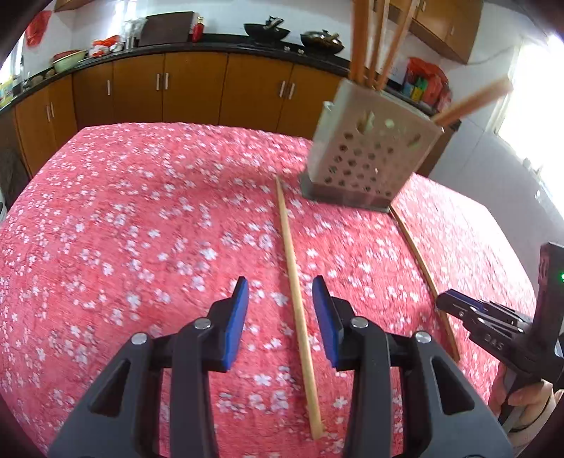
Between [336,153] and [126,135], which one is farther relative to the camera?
[126,135]

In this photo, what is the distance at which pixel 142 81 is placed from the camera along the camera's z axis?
2.859ft

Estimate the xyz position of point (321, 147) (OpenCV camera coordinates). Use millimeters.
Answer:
(43, -88, 216)

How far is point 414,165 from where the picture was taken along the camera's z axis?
221 mm

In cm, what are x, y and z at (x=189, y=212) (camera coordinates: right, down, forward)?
(-8.9, -1.7, 19.8)

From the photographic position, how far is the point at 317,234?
0.22m

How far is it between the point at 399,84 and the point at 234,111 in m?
1.63

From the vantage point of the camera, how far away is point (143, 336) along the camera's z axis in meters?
0.06

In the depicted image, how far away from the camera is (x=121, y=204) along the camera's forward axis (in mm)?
179

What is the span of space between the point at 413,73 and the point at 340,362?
232.2cm

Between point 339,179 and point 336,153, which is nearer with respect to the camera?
point 336,153

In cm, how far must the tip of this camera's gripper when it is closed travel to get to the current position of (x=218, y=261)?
6.6

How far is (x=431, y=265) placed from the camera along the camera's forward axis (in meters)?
0.23

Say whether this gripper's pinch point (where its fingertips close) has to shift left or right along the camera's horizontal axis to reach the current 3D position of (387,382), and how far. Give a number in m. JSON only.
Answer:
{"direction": "right", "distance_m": 0.032}

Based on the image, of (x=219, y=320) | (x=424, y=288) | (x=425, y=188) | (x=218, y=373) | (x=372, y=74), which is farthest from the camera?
(x=425, y=188)

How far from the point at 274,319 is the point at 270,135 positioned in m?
0.30

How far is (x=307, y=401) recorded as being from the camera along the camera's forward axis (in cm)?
11.1

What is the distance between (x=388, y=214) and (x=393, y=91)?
1440mm

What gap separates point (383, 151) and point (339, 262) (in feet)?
0.42

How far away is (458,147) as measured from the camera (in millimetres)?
1360

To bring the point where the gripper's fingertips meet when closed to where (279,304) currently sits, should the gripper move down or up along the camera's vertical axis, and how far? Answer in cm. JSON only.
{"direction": "down", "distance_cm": 2.2}

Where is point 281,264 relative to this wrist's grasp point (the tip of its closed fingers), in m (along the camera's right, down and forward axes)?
(0.000, -0.005, 0.054)

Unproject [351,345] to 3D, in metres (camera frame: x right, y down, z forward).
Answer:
(0.026, 0.042, 0.068)

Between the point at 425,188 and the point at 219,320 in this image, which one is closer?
the point at 219,320

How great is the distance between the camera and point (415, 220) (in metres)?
0.29

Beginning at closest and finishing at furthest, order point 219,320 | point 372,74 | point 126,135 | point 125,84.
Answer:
point 219,320 < point 372,74 < point 126,135 < point 125,84

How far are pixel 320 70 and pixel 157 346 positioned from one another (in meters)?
1.43
